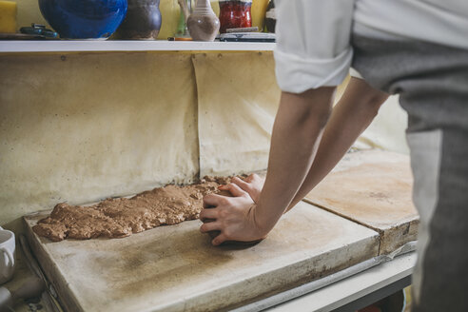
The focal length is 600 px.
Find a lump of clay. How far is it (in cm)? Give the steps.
Position in the image: (127, 213)
Edge pixels: (36, 232), (228, 181)
Size in the image = sqrt((228 - 36)^2 + (232 - 181)^2) = 199 px
True size: about 39.0 cm
Distance from the camera = focal length * true size / size in the image = 600 * 39.0 / 199 = 117.6 cm
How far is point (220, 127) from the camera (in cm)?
146.9
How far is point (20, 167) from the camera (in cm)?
121.3
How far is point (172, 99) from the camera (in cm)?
137.8
